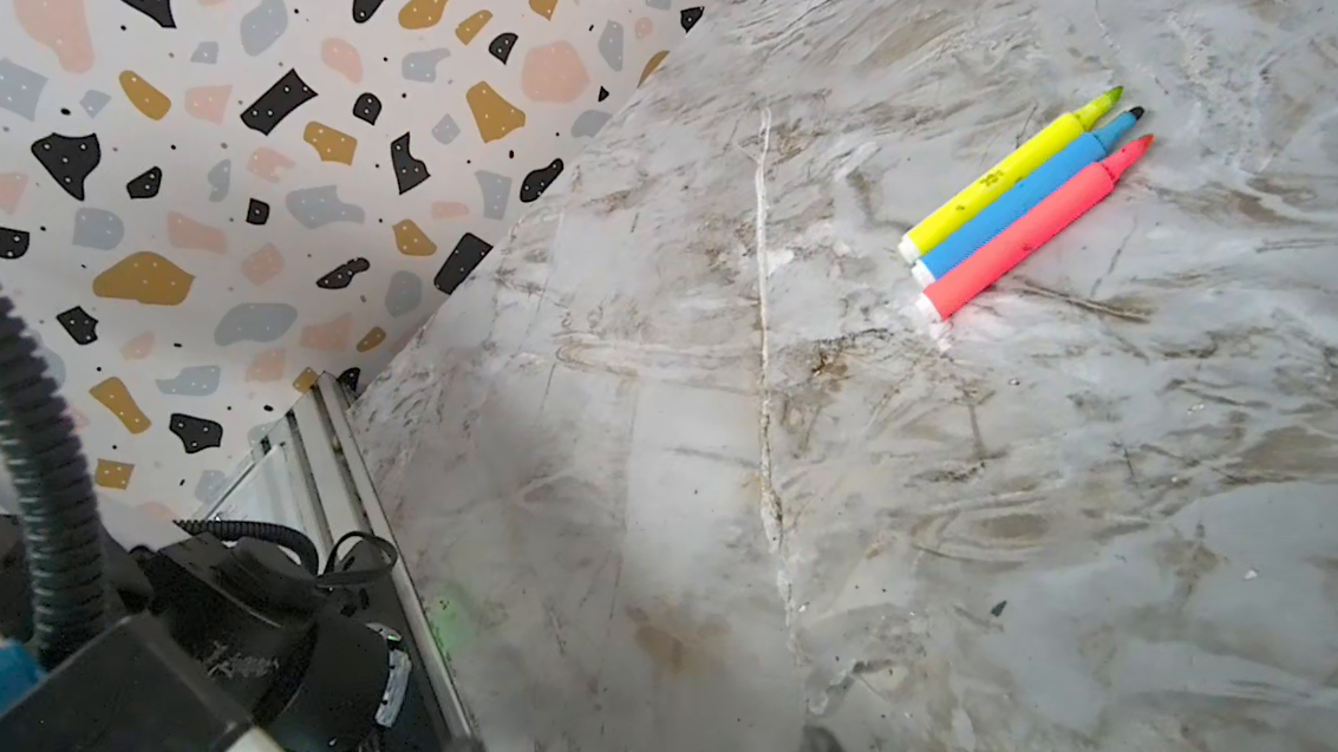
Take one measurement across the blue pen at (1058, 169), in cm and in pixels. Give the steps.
Physical size ≈ 12.5 cm
Opposite edges: (914, 276), (1142, 109)
Size in pixels = sqrt((1142 - 914)^2 + (276 - 109)^2) = 283 px
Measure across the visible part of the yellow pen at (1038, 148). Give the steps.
Physical size ≈ 12.6 cm
Opposite edges: (901, 254), (1121, 86)
Size in pixels = sqrt((1121 - 901)^2 + (254 - 86)^2) = 277 px
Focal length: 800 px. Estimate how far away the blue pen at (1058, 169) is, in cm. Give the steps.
Distance = focal length * physical size / size in pixels = 800 * 12.5 / 283 = 35.3 cm
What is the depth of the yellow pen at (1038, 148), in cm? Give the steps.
Distance = focal length * physical size / size in pixels = 800 * 12.6 / 277 = 36.4 cm
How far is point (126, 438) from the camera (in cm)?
62.9
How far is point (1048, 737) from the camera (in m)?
0.262
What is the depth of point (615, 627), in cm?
38.0
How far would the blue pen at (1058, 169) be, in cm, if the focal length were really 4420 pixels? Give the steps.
Distance = focal length * physical size / size in pixels = 4420 * 12.5 / 283 = 195.2 cm
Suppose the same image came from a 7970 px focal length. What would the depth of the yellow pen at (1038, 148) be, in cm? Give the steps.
Distance = focal length * physical size / size in pixels = 7970 * 12.6 / 277 = 362.5 cm
